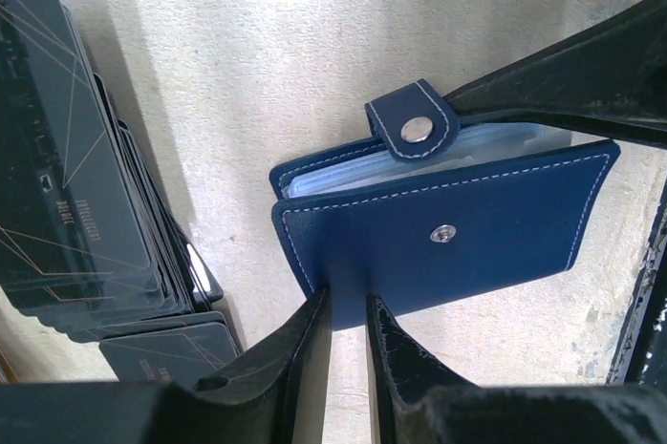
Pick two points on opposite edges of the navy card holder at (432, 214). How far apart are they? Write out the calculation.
Physical size: about 10.6 cm
Edges: (277, 232), (615, 144)
Size in pixels = sqrt((615 - 277)^2 + (232 - 144)^2) = 349 px
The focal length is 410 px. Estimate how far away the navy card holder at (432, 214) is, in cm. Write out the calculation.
Depth = focal length * physical size / size in pixels = 410 * 10.6 / 349 = 12.5 cm
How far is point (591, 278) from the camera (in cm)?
19.4
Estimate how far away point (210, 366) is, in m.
0.184
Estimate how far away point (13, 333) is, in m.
0.177
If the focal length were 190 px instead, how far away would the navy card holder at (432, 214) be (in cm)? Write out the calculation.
Depth = focal length * physical size / size in pixels = 190 * 10.6 / 349 = 5.8 cm
